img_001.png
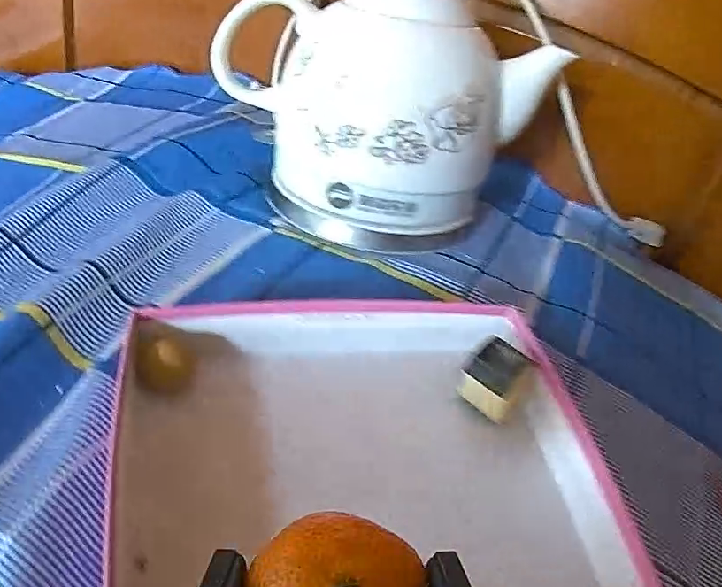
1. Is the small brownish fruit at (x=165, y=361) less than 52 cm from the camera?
Yes.
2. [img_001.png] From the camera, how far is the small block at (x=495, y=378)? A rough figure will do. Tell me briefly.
Around 23 cm.
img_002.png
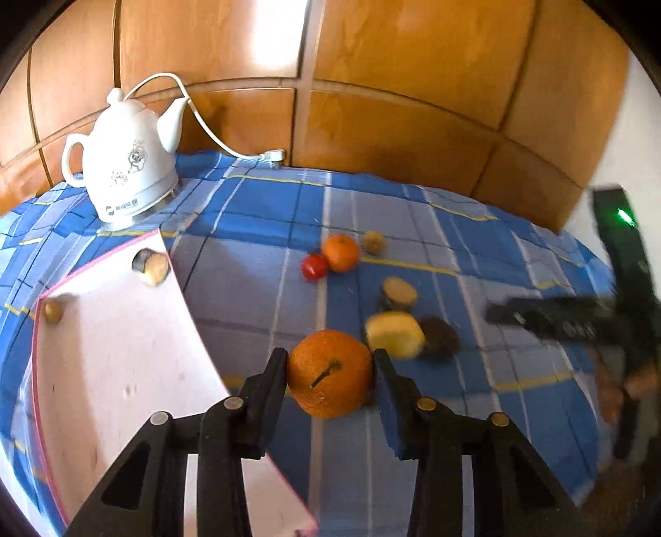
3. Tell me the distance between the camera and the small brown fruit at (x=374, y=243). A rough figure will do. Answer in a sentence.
It's 28 cm away.
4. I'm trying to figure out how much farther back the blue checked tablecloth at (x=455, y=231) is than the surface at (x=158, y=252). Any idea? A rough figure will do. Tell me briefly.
Approximately 15 cm.
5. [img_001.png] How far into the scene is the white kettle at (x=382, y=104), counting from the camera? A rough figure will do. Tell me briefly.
Close to 30 cm.
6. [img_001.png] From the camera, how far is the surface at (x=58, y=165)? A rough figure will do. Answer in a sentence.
It's roughly 40 cm from the lens.
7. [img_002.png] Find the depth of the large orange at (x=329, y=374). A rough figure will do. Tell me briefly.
About 10 cm.
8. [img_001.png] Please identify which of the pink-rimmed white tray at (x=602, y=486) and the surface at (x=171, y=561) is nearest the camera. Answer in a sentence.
The surface at (x=171, y=561) is nearer.
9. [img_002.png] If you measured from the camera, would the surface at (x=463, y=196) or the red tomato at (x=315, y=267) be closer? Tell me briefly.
Should be the red tomato at (x=315, y=267).
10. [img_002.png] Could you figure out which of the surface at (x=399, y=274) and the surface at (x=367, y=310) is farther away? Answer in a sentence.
The more distant is the surface at (x=399, y=274).
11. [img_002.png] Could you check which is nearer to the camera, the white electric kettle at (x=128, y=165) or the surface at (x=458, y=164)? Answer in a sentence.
That's the white electric kettle at (x=128, y=165).
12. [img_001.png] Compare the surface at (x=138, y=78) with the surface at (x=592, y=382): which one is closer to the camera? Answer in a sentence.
It looks like the surface at (x=592, y=382) is nearer.
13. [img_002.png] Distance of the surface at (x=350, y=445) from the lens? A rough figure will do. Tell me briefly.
Roughly 16 cm from the viewpoint.
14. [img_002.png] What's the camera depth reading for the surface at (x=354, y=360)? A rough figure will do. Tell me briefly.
About 10 cm.
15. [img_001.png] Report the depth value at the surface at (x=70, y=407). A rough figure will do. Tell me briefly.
21 cm or so.
